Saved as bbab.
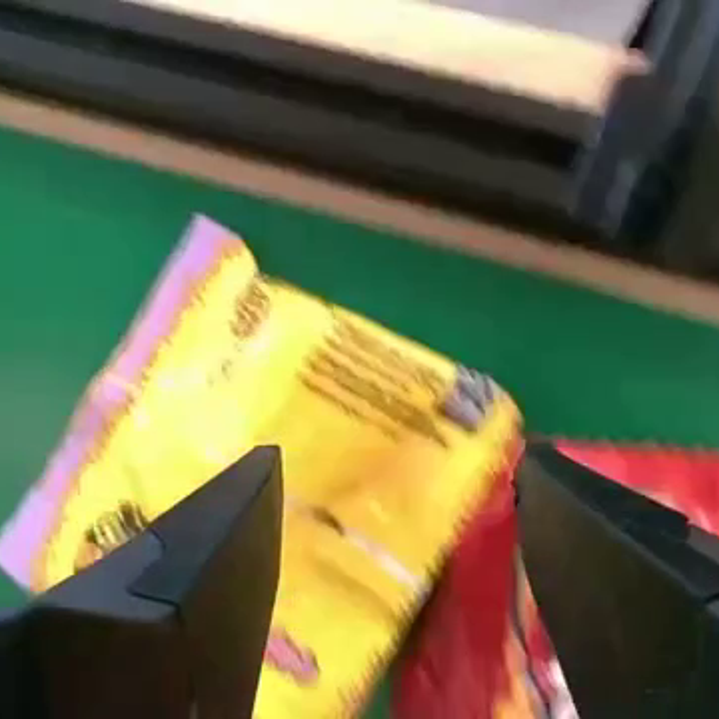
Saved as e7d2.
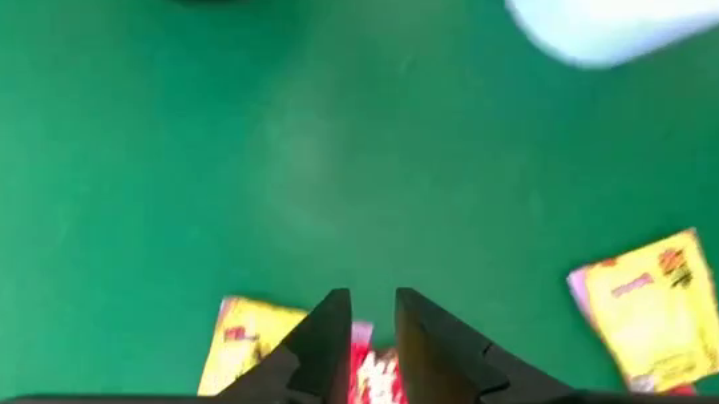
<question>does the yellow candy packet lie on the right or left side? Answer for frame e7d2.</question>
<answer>right</answer>
